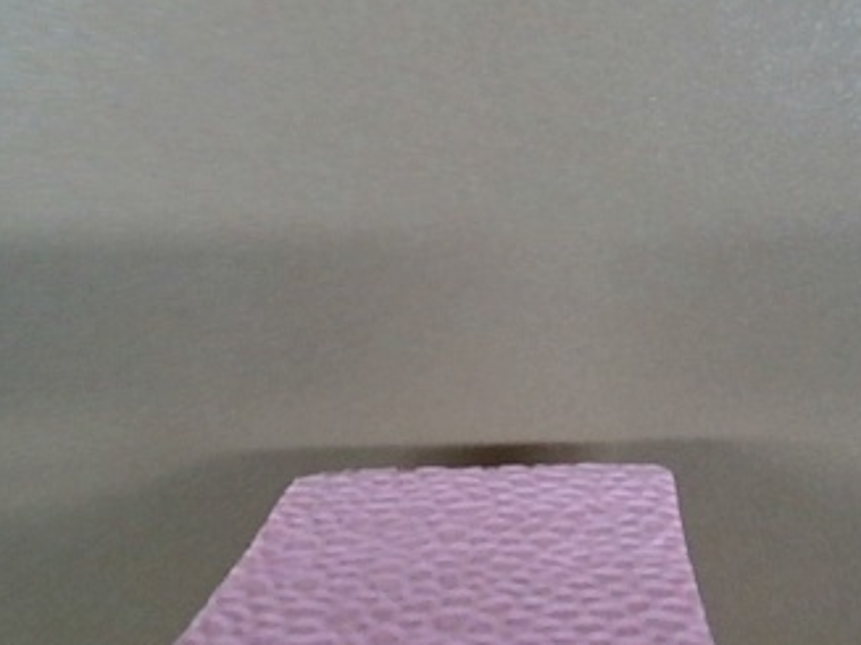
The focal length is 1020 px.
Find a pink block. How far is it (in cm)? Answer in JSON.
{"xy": [446, 619], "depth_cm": 11.0}
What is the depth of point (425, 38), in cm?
18.5
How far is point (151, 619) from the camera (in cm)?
19.7
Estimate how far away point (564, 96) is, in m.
0.19
